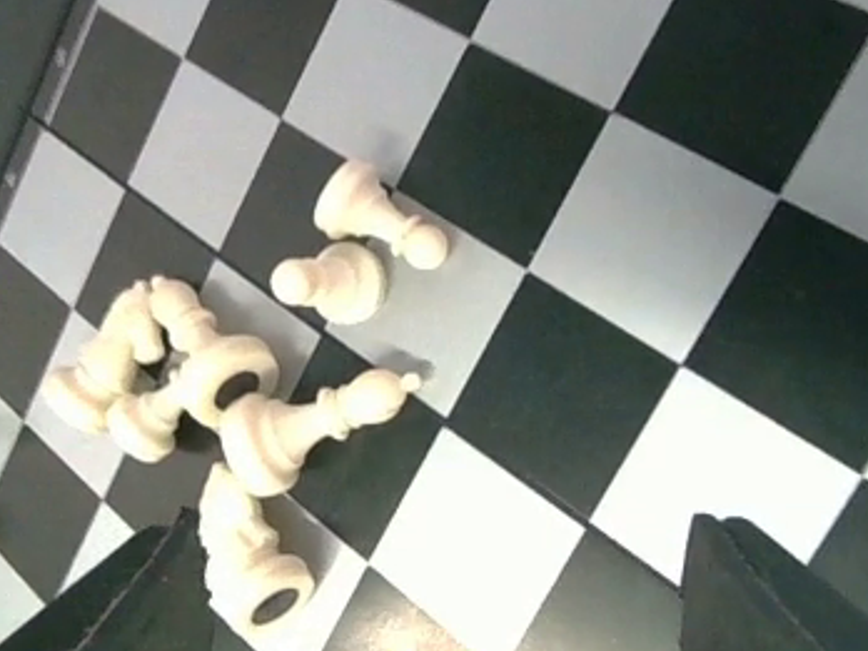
how far forward along the gripper's axis is the toppled pawn at [268, 435] relative to the finger tips
Round it. Say it as you would aloud.
Answer: Three inches.
Operator question: is the toppled pawn at [268, 435] to the gripper's left in this view? Return a boolean.
Answer: True
